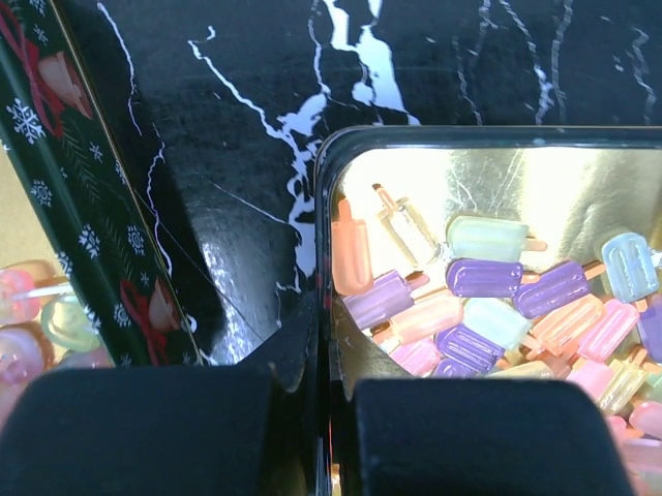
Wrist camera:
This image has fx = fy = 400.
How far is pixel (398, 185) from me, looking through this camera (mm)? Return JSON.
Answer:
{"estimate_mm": 144}
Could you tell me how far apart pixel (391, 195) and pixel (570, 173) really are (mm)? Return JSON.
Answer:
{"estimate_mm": 64}
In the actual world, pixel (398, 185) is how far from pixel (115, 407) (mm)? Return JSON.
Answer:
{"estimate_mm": 124}
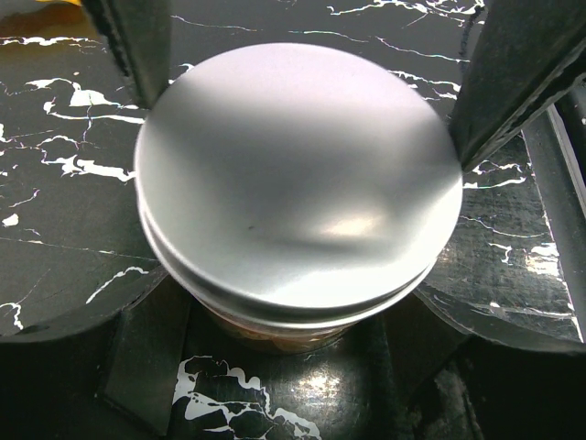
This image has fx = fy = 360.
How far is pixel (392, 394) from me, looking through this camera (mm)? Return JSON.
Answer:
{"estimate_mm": 93}
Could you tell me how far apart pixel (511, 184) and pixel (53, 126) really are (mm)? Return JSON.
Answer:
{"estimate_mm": 248}
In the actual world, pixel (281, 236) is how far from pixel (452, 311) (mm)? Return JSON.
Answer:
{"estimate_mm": 48}
